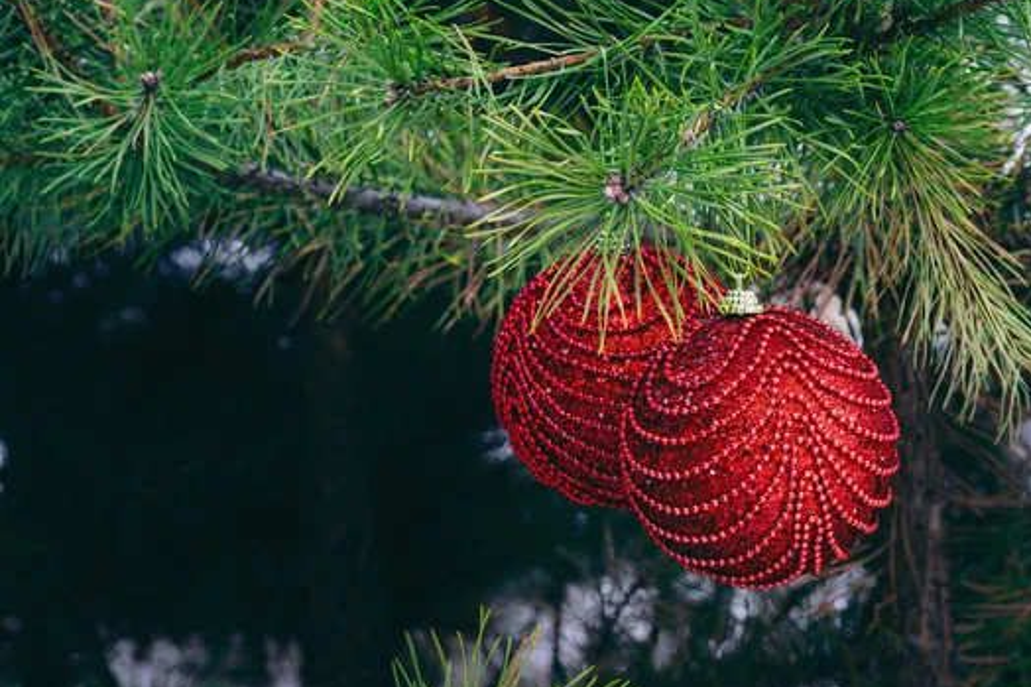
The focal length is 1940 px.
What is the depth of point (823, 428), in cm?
55.7
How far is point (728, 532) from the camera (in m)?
0.561
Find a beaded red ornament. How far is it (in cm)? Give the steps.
Position in the image: (760, 447)
Opposite edges: (669, 554), (849, 341)
Size in pixels = √((849 − 669)² + (554 − 341)²) = 279 px
True size ≈ 8.0 cm
Depth = focal length × true size ÷ size in pixels = 1940 × 8.0 ÷ 279 = 55.6 cm
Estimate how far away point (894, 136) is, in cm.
62.5
